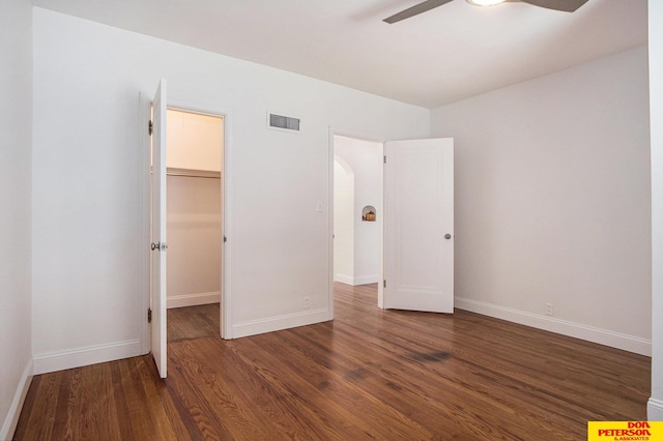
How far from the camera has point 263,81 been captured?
3621 millimetres

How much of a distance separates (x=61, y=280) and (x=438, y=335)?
10.7 ft

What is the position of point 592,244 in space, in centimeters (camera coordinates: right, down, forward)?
(250, 23, 345)

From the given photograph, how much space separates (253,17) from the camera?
275cm

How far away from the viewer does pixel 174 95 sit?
3.14 metres

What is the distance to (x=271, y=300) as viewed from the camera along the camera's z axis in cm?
366

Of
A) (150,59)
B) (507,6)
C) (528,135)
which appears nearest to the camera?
(507,6)

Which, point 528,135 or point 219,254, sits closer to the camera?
point 528,135

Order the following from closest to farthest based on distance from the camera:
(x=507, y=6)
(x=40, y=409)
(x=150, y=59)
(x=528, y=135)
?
1. (x=40, y=409)
2. (x=507, y=6)
3. (x=150, y=59)
4. (x=528, y=135)

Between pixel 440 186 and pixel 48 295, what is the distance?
3986 millimetres

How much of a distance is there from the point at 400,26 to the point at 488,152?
2.17 m

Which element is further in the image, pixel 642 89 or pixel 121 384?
pixel 642 89

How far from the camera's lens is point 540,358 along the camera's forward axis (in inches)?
117

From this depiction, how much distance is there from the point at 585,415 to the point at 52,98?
4.13 metres

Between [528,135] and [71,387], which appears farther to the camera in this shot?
[528,135]

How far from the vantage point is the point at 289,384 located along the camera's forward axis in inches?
97.0

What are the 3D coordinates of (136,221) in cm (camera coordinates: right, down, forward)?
(-161, 0, 297)

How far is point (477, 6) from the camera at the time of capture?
2.59 meters

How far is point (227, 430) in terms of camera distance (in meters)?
1.94

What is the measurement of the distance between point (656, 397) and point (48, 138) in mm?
4245

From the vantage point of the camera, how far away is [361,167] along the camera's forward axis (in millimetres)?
6336

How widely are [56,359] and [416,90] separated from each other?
435 cm

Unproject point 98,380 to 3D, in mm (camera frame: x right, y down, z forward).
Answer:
(-1623, 1117, 2510)
